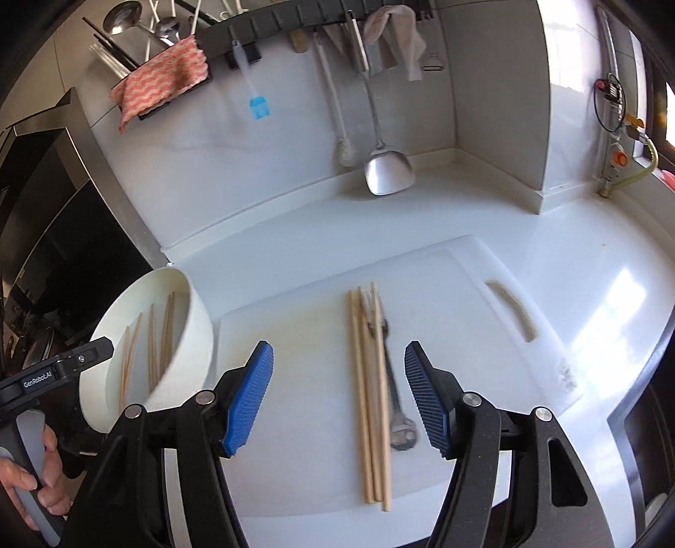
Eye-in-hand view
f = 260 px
Is the distance from the camera to the surface at (463, 349) greater than the distance to the surface at (453, 261)? Yes or no?

No.

Depth of the surface at (152, 182) from the viewer in mm? No need to be exact.

Roughly 400 millimeters.

Where along the depth axis is the surface at (144, 146), counting from the camera in mm? No need to be exact.

Roughly 343 millimeters.

Order the surface at (262, 321) and the surface at (268, 277) by distance to the camera: which is closest?

The surface at (262, 321).

Estimate how far from the lens the surface at (133, 333) is. Use mm. No need to be exact.

Roughly 361 millimeters.

The surface at (453, 261) to the surface at (152, 182), how far in mm? No need to be exact.

Roughly 570 millimeters.

The surface at (463, 349) from the surface at (144, 146), distance in mm? No need to be exact.

Roughly 620 millimeters.

